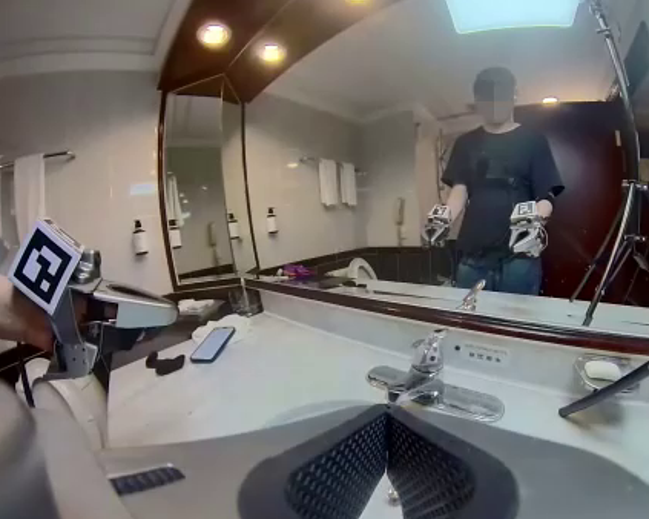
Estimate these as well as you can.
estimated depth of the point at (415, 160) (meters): 1.77
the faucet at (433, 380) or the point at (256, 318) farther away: point at (256, 318)
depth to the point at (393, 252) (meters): 2.05
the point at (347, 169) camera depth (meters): 1.93
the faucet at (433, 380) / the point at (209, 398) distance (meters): 0.46
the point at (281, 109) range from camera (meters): 1.59
